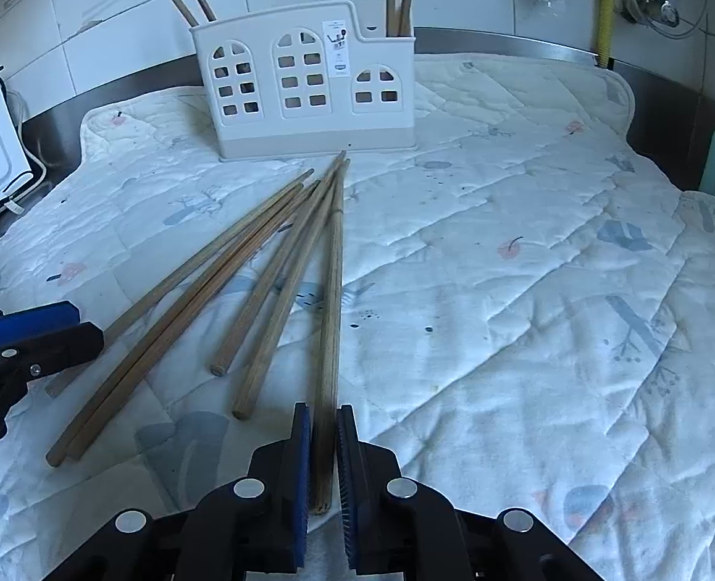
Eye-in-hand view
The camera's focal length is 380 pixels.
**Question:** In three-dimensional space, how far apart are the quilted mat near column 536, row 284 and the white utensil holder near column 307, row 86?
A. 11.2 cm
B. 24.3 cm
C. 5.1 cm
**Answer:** B. 24.3 cm

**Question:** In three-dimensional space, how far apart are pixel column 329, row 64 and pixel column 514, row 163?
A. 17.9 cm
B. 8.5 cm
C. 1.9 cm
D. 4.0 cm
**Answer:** A. 17.9 cm

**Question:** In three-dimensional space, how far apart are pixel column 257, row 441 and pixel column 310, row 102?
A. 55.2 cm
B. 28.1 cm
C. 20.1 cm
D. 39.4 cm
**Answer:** B. 28.1 cm

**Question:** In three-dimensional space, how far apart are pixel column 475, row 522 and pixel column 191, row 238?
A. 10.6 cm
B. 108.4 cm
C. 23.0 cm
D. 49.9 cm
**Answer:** C. 23.0 cm

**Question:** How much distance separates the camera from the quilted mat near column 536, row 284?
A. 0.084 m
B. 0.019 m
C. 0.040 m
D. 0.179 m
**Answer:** D. 0.179 m

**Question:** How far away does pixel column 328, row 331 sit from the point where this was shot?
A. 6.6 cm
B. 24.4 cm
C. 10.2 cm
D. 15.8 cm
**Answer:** D. 15.8 cm

